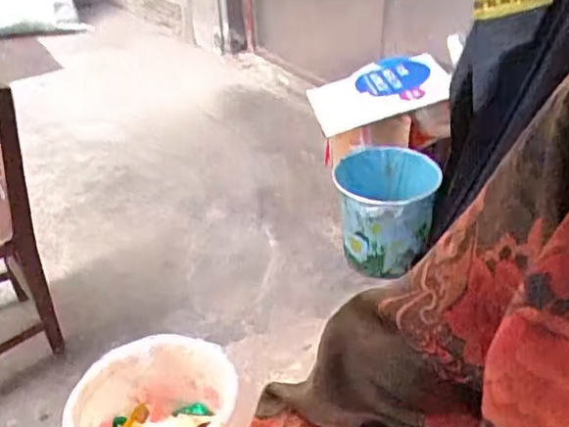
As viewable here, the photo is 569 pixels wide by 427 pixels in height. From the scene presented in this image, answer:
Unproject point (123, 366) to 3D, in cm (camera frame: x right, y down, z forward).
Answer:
(-23.4, 22.3, 86.4)

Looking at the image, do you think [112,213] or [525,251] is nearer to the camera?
[525,251]

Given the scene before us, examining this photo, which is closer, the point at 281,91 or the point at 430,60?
the point at 430,60

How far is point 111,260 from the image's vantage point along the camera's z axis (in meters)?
1.403

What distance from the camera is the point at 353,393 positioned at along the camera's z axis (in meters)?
0.318

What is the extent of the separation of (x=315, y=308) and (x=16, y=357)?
0.584 meters

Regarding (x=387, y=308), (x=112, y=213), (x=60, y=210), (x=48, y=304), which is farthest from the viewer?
(x=60, y=210)

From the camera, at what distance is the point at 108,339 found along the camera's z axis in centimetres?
118.9

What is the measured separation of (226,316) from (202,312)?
3.71 inches

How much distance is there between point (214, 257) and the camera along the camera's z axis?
1.311 meters

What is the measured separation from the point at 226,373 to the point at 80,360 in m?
0.457

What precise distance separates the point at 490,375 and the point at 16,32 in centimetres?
271.6

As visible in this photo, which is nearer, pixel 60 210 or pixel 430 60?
pixel 430 60

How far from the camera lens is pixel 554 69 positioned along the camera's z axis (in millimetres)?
980

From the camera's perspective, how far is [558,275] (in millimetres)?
217

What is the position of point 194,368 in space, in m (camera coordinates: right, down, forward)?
(-0.134, 0.229, 0.885)

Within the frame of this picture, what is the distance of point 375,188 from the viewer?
125.3 cm

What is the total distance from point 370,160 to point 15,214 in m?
0.662

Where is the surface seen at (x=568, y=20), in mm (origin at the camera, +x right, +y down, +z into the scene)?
(434, -297, 949)

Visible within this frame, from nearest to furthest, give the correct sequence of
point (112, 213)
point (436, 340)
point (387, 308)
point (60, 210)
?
point (436, 340) → point (387, 308) → point (112, 213) → point (60, 210)

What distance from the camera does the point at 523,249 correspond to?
0.251 meters

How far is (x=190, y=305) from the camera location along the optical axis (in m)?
1.261
